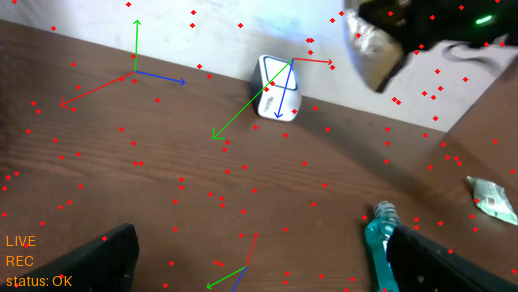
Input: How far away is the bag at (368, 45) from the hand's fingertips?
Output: About 325 mm
